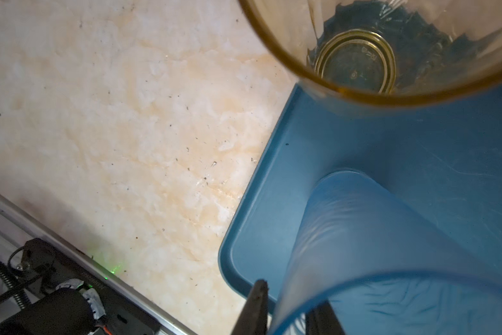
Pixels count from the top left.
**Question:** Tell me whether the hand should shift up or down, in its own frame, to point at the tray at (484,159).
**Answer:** It's up in the gripper's frame.

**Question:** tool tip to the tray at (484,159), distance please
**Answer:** That's about 18.3 cm.

